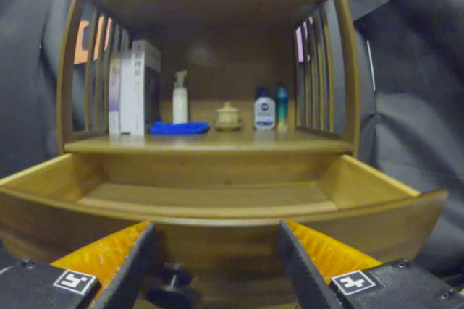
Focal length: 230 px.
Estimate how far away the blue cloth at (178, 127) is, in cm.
58.9
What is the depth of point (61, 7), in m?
0.947
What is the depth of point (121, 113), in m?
0.555
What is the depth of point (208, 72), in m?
0.697
